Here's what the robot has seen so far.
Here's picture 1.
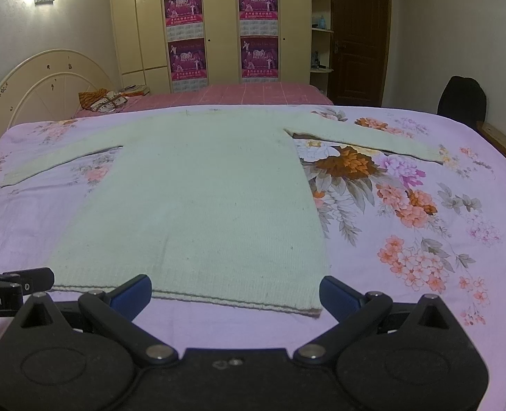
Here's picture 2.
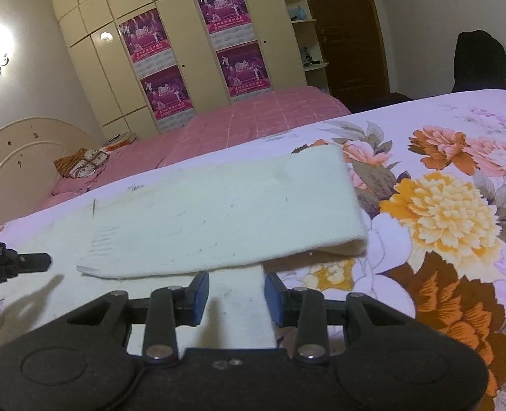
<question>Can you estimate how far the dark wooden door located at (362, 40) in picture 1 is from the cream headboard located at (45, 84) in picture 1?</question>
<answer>3.43 meters.</answer>
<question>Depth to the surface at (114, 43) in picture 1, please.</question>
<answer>2.11 meters.</answer>
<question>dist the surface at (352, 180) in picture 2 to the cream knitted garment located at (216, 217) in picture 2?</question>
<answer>0.14 meters.</answer>
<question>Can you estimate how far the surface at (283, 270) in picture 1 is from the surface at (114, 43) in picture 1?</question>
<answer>3.03 meters.</answer>
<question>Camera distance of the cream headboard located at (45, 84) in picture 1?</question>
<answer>1.23 meters.</answer>
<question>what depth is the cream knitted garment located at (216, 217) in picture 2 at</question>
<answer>0.23 meters.</answer>
